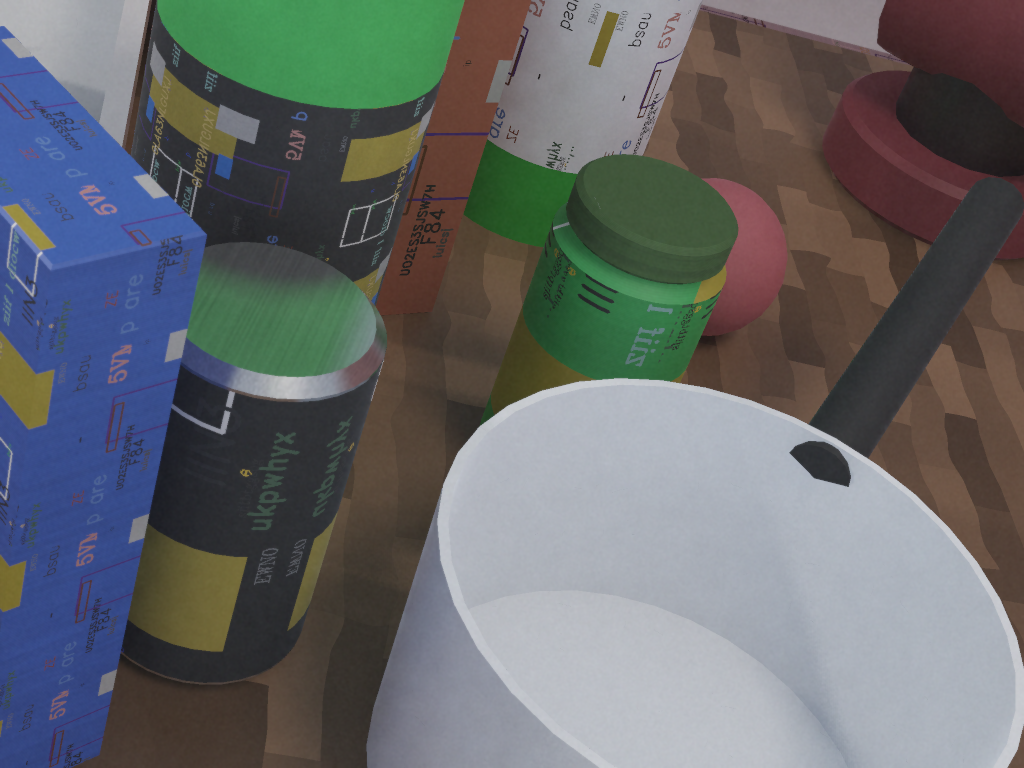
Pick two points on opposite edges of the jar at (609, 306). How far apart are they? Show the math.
Real span ≈ 6.0 cm
Opposite edges: (532, 279), (699, 339)
Span in pixels = √((699 − 532)² + (339 − 279)²) = 177 px
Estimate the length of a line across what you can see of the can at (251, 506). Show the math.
Real span ≈ 13.1 cm
Opposite edges: (215, 683), (304, 253)
Span in pixels = √((304 − 215)² + (683 − 253)²) = 439 px
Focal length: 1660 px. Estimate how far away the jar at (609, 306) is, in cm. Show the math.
Distance = focal length × real span / span in pixels = 1660 × 6.0 / 177 = 56.3 cm
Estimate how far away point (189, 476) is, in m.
0.44
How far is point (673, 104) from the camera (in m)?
0.88
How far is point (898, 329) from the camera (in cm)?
56.2
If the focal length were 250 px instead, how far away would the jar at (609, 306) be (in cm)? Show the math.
Distance = focal length × real span / span in pixels = 250 × 6.0 / 177 = 8.5 cm
